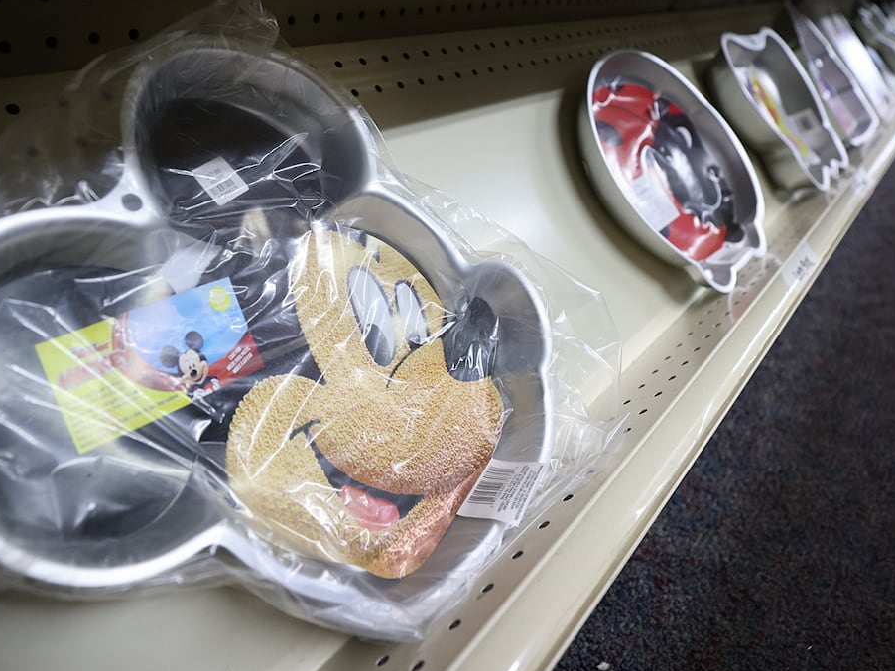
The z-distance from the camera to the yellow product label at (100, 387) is 34.4 cm.
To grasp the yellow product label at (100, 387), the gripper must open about 6.0 cm.
